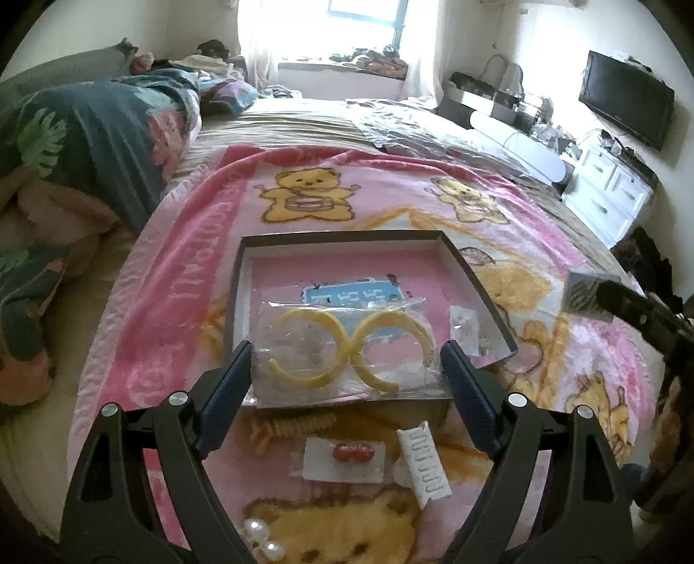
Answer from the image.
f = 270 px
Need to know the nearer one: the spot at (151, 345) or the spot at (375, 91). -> The spot at (151, 345).
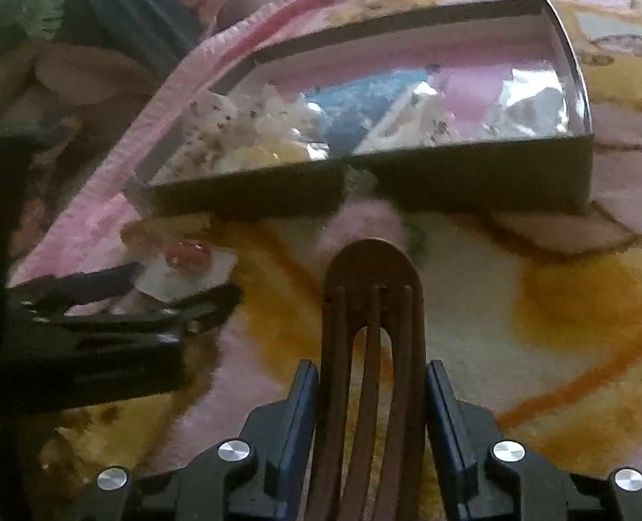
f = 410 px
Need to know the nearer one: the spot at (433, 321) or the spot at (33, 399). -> The spot at (33, 399).
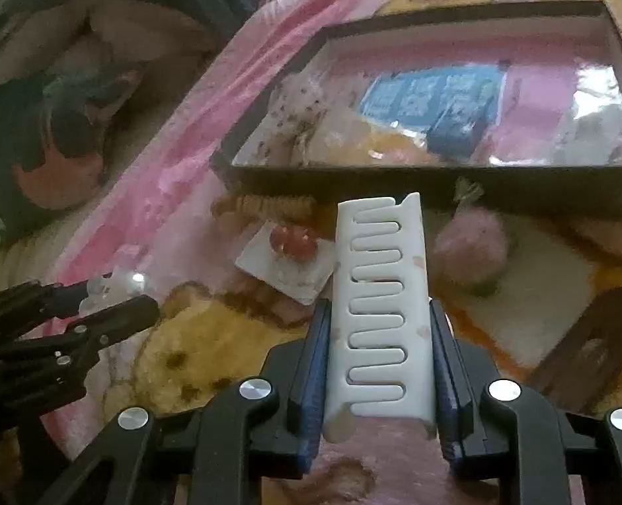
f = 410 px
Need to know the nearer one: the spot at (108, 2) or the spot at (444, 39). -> The spot at (444, 39).
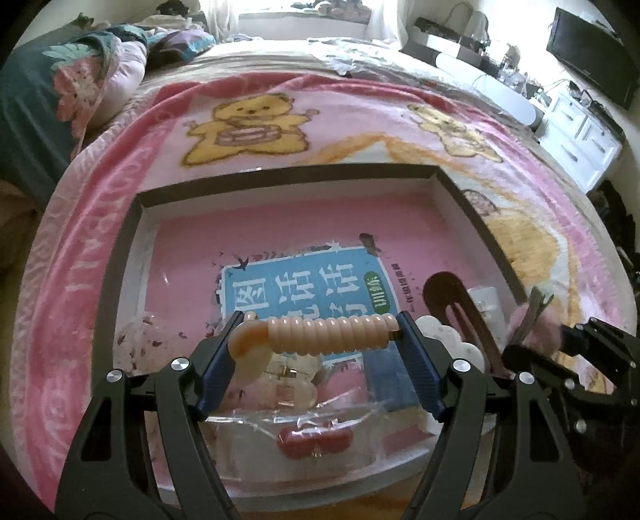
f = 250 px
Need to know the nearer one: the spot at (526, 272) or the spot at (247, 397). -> The spot at (247, 397).
